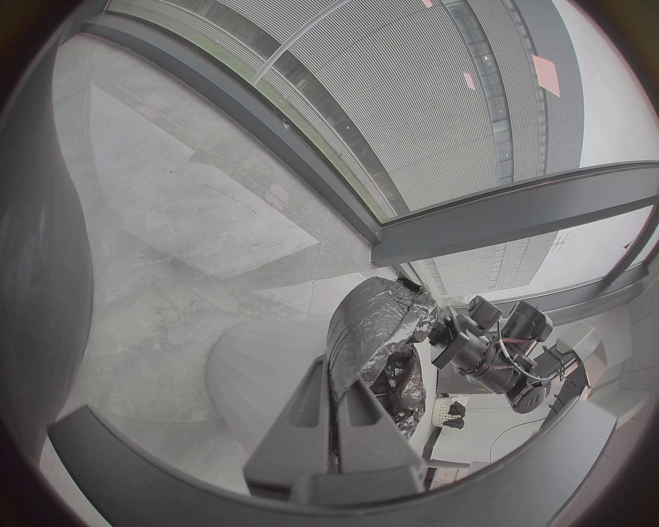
**Can you estimate how far the point at [389, 214] is from the point at [234, 134] (centimetres)? Answer in JSON.**
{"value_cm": 56.8}

**The point at [462, 138] is how far from the camera (centimetres)? Answer in JSON.**
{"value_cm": 33.4}

**How far off is the point at [211, 185] from whoever took this picture (centimetres)? Answer in JSON.**
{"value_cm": 27.1}

**Work out how far the point at [194, 260] is from the point at [446, 185]. Answer in centimetres. Answer in JSON.**
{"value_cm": 68.2}

**Which of the point at [183, 163] and the point at [389, 214] is at the front, depth-wise? Answer in JSON.**
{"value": "point at [183, 163]"}

